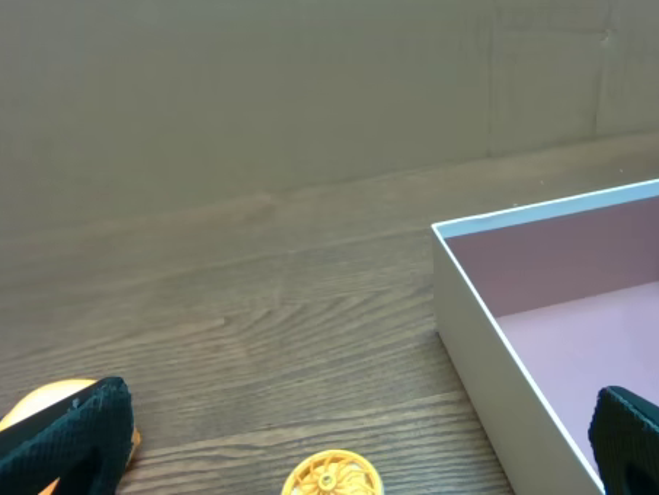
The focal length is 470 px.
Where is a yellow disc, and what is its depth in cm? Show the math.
Pixel: (336, 472)
Edges: (293, 472), (377, 472)
Size in the image = 377 - 293 = 84 px
Real size ~ 4.4 cm
Depth = focal length * real size / size in the image = 470 * 4.4 / 84 = 24.6 cm
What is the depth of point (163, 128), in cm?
55.5
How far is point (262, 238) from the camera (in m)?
0.512
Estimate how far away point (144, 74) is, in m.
0.523
